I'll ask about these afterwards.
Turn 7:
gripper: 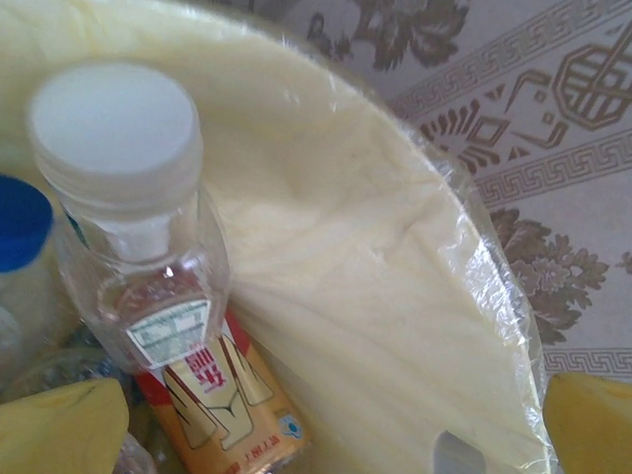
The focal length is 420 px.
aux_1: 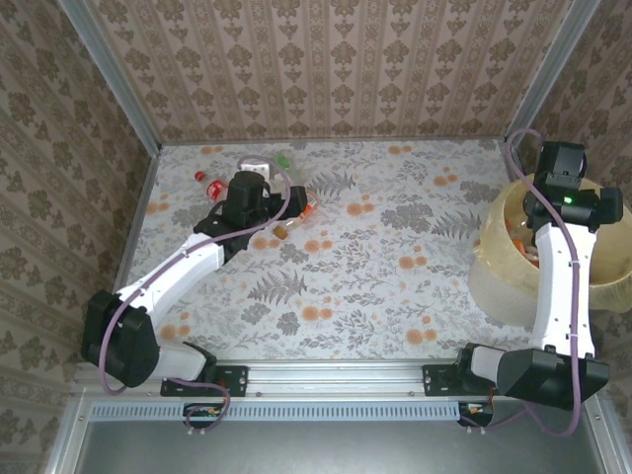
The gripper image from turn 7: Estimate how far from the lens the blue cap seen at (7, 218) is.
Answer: About 139mm
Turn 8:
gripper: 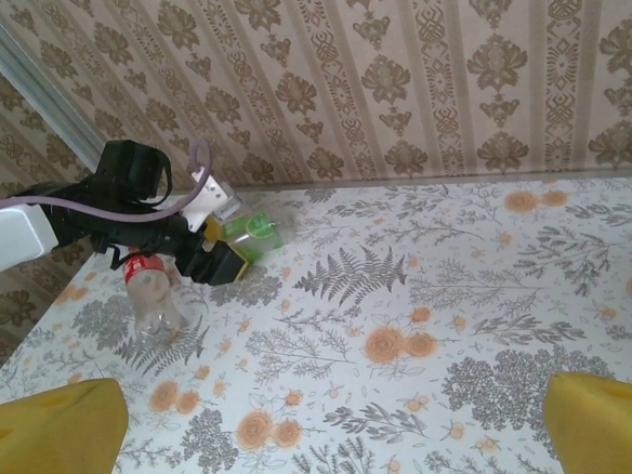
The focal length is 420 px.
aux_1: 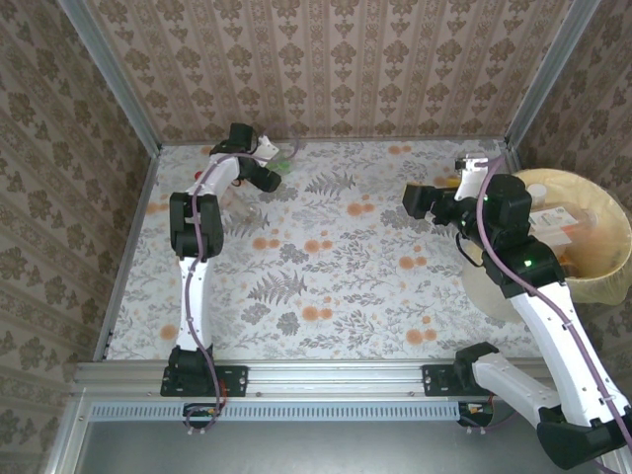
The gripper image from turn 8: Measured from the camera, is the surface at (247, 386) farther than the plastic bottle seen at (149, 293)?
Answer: Nope
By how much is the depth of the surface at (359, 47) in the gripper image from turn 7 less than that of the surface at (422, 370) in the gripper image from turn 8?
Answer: 234mm
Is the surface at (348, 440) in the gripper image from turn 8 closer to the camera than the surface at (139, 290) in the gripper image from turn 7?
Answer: Nope
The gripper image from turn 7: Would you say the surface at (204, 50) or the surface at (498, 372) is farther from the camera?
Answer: The surface at (498, 372)
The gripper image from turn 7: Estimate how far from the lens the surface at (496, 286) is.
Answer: About 167mm
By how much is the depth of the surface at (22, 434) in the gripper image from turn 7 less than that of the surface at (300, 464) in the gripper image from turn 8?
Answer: 361mm
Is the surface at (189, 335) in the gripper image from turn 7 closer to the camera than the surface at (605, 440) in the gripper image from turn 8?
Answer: Nope
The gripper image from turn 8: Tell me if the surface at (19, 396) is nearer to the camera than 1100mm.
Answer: Yep
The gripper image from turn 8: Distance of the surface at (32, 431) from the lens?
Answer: About 69mm
